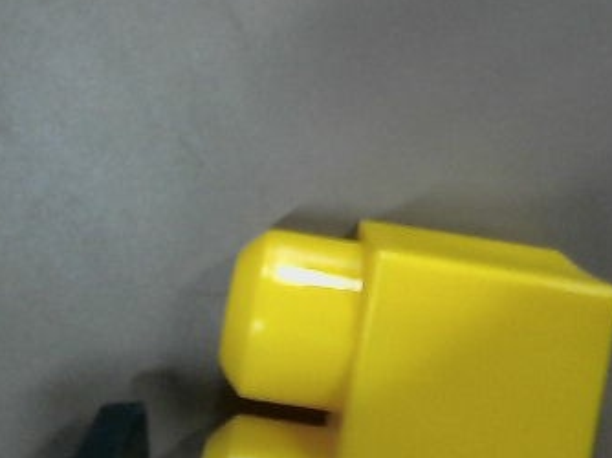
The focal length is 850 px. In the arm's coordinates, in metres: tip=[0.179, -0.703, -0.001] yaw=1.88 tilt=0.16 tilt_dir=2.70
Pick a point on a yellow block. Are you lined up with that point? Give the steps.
Yellow block: at (455, 352)
Spot straight below the gripper: (413, 414)
Gap right in the image ≈ -0.001 m
Gap up in the image ≈ 0.021 m
Image right, in the arm's axes = (cos(yaw), sin(yaw)) = (cos(1.88), sin(1.88)) = (-0.304, 0.953)
Image up, in the arm's axes = (-sin(yaw), cos(yaw)) = (-0.953, -0.304)
Move = gap right * image right + gap up * image up = -0.001 * (-0.304, 0.953) + 0.021 * (-0.953, -0.304) = (-0.020, -0.007) m
Target = tip + move = (0.179, -0.703) + (-0.020, -0.007) = (0.159, -0.710) m
Distance to move = sqrt((-0.020)^2 + (-0.007)^2) = 0.021 m
Lined up (within 0.02 m)? 0.021 >= 0.02, so no
